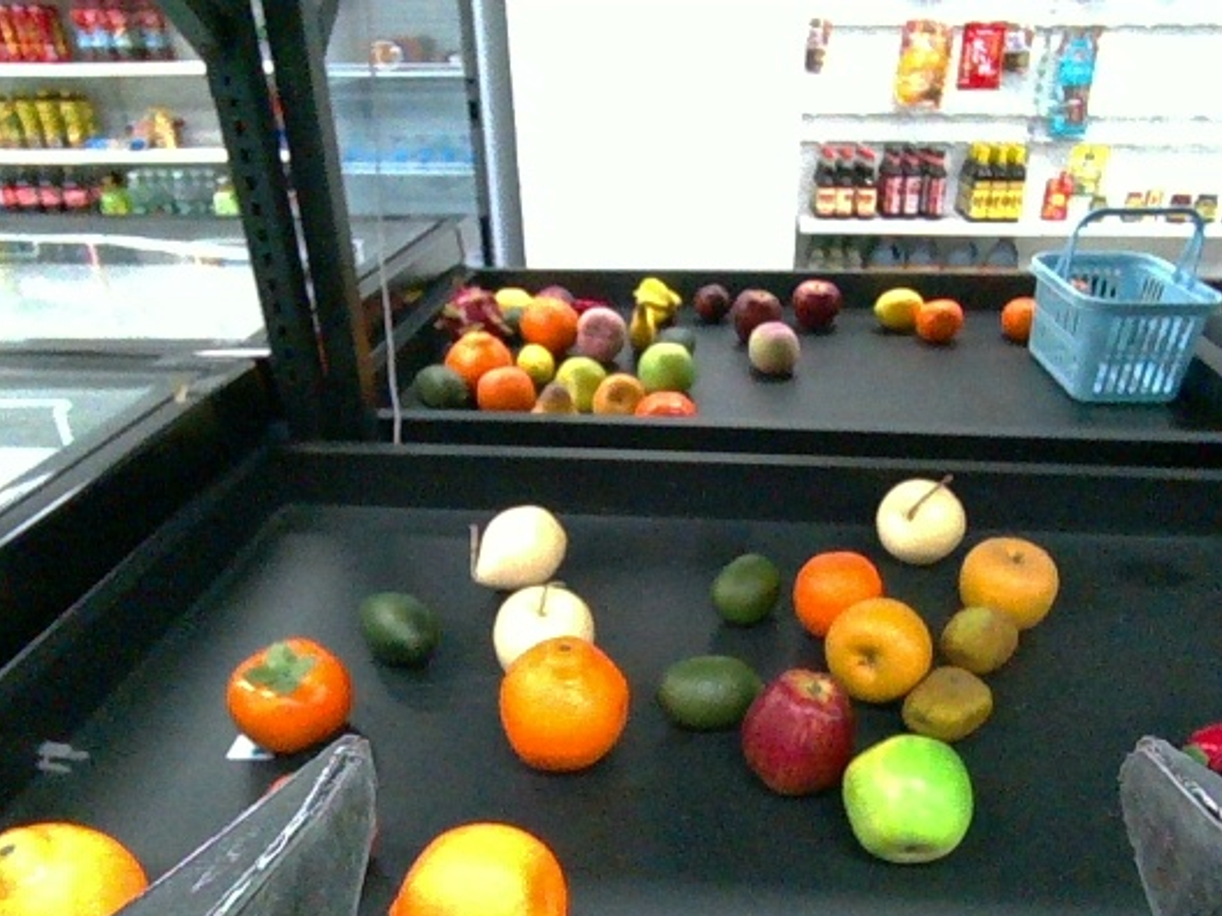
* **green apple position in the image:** x=907, y=798
